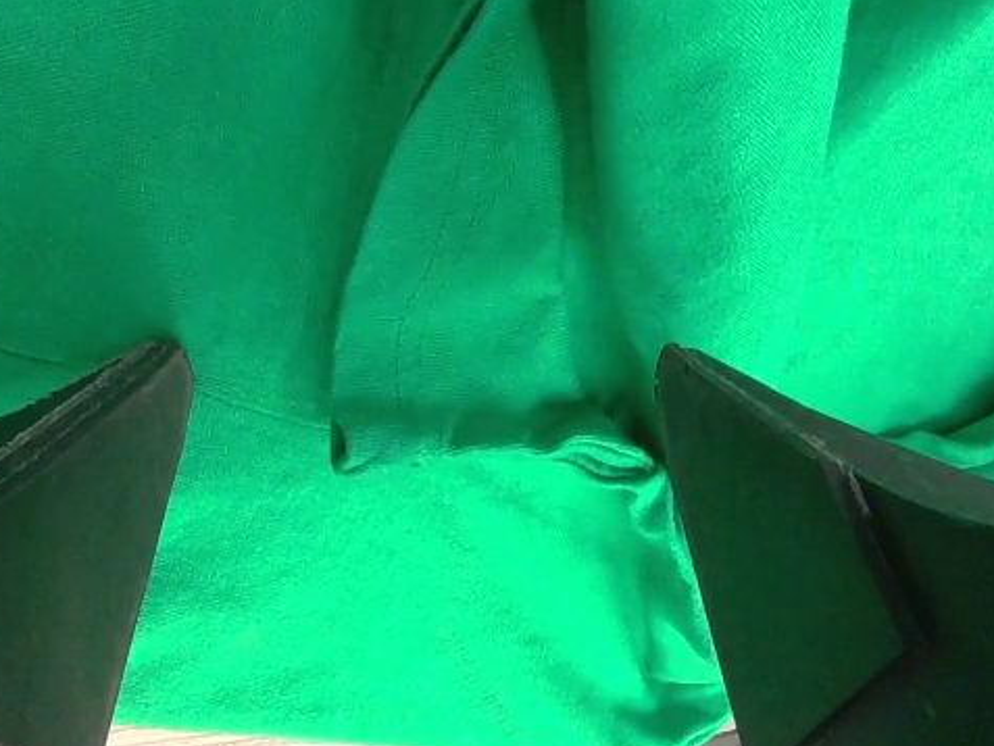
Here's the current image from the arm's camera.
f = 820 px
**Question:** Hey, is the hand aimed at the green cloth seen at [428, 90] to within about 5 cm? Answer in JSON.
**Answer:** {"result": true}

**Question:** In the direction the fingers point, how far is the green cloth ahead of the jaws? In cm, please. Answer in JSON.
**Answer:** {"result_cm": 3.3}

